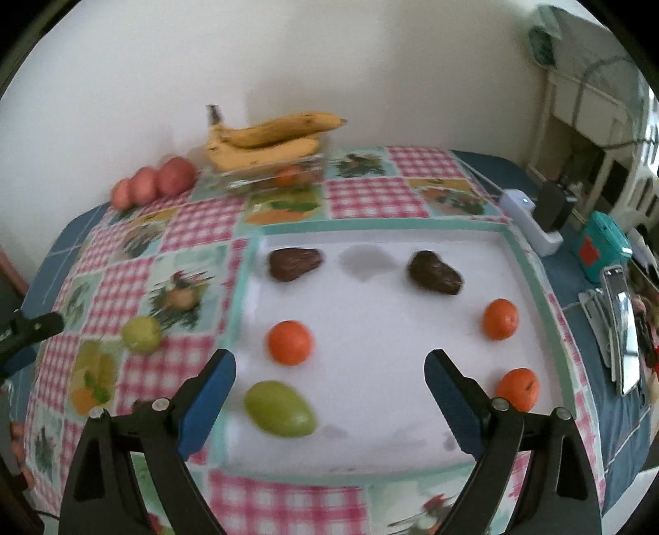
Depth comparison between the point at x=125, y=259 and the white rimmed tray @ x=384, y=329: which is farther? the point at x=125, y=259
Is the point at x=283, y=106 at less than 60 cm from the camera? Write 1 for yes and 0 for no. 1
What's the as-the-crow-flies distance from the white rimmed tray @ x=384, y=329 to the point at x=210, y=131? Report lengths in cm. Just about 36.9 cm.
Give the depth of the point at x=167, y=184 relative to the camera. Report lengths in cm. Approximately 36.6 cm.
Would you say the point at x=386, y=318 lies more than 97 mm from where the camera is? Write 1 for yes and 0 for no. 1
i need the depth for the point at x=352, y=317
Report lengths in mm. It's 220 mm away.
